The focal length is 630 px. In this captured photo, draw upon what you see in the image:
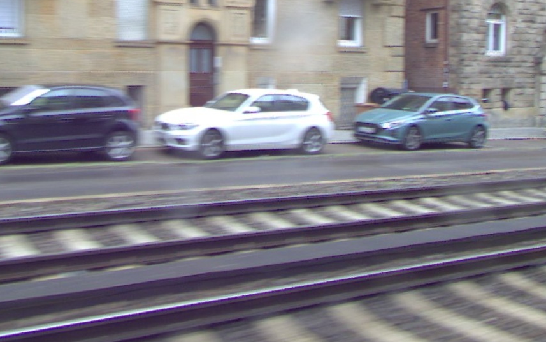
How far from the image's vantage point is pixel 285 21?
19.9 m

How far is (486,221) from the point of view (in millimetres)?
7190

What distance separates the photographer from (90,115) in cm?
1158

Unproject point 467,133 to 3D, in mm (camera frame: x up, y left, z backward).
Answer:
(1052, -5326, -18533)

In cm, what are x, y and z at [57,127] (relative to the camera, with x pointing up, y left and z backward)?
(74, 400, -1121)

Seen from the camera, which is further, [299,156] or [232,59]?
[232,59]

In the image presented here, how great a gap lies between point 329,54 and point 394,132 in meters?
5.36

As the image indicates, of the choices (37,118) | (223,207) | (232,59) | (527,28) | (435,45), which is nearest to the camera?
(223,207)

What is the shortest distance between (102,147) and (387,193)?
18.9 feet

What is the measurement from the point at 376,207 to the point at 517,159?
8.71 meters

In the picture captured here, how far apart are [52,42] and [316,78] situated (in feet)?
29.5

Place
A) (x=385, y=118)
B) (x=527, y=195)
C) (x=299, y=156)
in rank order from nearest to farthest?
(x=527, y=195) → (x=299, y=156) → (x=385, y=118)

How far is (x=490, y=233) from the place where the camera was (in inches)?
283

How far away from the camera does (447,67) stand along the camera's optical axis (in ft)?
83.6

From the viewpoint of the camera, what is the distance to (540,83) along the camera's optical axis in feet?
92.9

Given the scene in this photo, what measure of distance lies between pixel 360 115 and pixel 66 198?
38.3 feet

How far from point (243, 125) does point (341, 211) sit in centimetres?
582

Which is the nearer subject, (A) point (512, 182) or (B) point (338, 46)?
(A) point (512, 182)

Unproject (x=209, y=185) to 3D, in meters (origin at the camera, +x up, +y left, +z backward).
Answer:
(-0.19, 0.86, -8.36)

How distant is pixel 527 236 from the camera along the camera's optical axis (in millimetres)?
6712

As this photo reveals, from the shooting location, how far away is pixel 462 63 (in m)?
25.3

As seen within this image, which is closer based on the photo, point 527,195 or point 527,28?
point 527,195

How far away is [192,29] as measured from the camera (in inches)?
712
